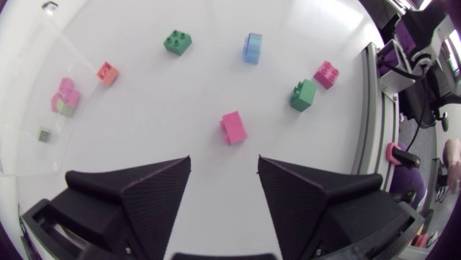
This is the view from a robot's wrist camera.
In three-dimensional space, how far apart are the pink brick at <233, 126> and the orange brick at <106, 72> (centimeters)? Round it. Roughly 23 centimeters in a straight line.
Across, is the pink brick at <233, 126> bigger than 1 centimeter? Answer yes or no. Yes
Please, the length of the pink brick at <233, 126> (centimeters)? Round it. 3 centimeters, roughly.
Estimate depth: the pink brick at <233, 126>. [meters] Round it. I'd say 0.18 meters.
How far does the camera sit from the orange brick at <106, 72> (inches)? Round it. Close to 8 inches.
